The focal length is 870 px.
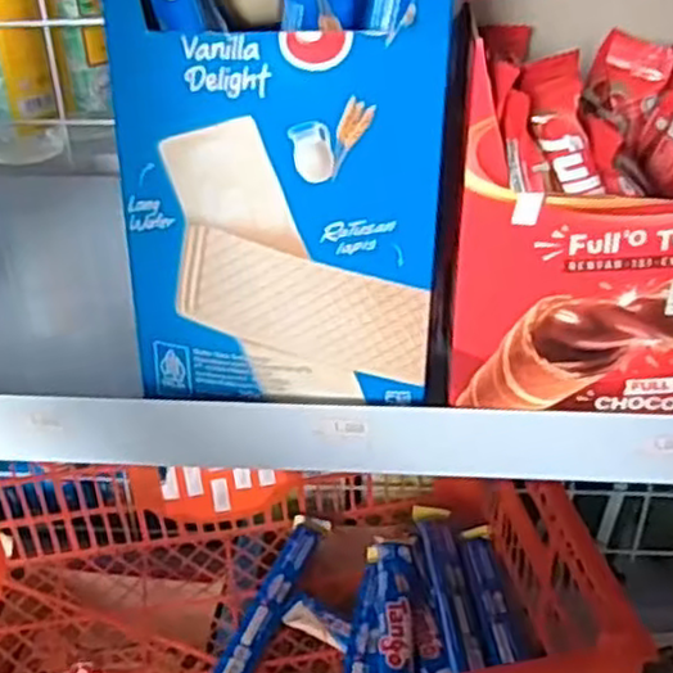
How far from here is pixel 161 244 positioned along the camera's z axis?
303 millimetres

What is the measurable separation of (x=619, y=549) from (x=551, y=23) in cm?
53.7

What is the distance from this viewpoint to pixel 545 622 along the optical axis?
1.706 ft

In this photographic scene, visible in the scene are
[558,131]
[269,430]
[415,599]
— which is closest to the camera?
[558,131]

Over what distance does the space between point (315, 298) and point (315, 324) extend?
10 mm

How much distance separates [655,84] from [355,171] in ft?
0.368

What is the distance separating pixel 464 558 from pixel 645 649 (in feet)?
0.657

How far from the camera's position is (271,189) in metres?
0.282

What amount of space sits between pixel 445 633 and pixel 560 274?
0.333 m

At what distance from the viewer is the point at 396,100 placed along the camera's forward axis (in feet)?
0.871

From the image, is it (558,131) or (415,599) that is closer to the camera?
(558,131)

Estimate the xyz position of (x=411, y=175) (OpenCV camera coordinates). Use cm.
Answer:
(2.4, -5.1, 27.8)

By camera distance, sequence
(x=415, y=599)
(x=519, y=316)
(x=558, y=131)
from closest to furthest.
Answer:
(x=558, y=131) → (x=519, y=316) → (x=415, y=599)

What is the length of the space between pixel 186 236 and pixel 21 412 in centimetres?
9.8

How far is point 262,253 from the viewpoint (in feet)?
0.970

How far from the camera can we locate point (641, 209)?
26.8cm

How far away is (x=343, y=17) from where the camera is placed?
0.863 ft

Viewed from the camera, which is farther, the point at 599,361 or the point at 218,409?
the point at 218,409

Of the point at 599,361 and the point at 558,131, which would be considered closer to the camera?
the point at 558,131

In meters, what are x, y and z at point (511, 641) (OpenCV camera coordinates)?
(0.109, 0.191, 0.535)

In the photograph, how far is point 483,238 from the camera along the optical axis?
0.282 m

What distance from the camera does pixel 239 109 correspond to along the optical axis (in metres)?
0.271

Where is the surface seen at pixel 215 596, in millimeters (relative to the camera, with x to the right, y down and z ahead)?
(-89, 191, 625)
